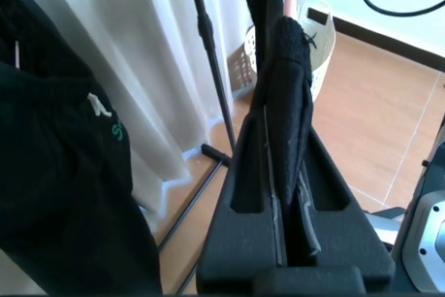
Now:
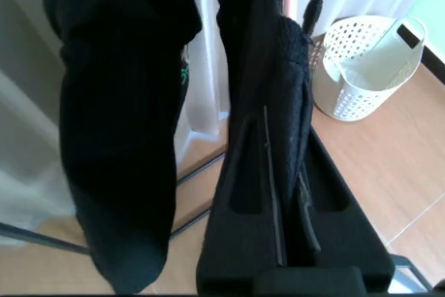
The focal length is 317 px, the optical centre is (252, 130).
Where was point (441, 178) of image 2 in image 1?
[403, 124]
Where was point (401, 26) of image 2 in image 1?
[309, 10]
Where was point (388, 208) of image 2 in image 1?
[369, 171]
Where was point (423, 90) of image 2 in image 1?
[355, 56]
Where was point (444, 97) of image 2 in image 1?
[375, 54]
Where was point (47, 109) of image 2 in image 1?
hidden
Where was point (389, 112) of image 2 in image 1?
[333, 87]
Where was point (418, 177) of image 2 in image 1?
[383, 132]
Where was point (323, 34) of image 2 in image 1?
[243, 44]
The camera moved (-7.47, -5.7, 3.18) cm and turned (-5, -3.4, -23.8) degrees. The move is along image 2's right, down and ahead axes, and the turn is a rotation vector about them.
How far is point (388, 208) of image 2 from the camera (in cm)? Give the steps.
Match in image 1: (369, 171)
Lens distortion: small
With the camera's turn undone = (369, 171) rotated by (5, 3.4, 23.8) degrees = (367, 192)
Shift in x = 367 − 388 = -21 px
Pixels from centre = 367 − 252 = 115 px
Depth = (focal length × move right − pixels from centre × move ahead) / shift = (317 × (-7.47) − 115 × 3.18) / (-21) = (-2367.99 − 365.7) / (-21) = -2733.69 / (-21) = 130.2 cm
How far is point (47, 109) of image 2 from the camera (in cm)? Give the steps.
Match in image 1: hidden, so can't triangulate
Depth ≈ 71.8 cm
